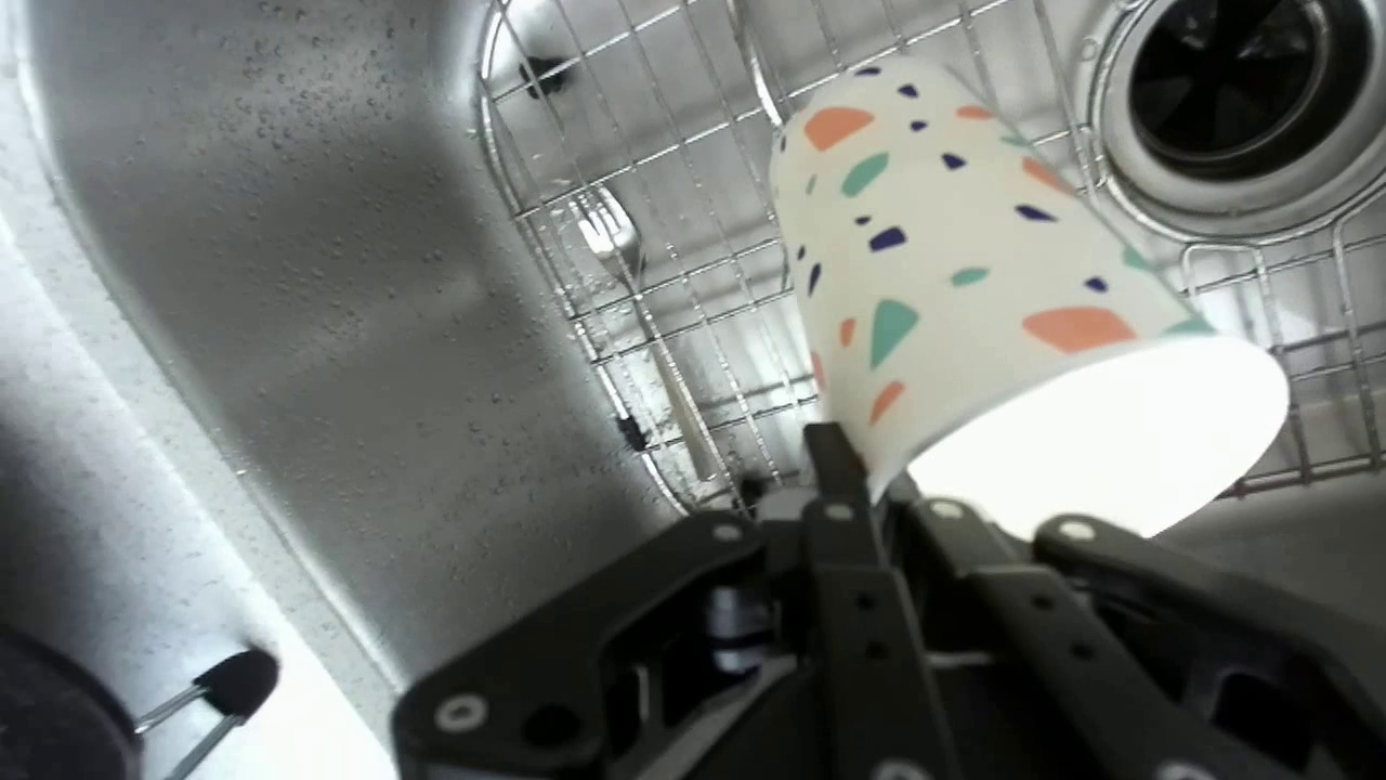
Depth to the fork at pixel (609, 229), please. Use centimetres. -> It's roughly 41.8 cm from the lens.
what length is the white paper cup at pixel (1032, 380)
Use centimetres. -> 13.2 cm, roughly.
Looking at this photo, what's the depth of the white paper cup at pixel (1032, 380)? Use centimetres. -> Close to 12.5 cm.
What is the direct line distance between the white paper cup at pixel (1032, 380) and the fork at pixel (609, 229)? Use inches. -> About 12.6 in, straight-line.
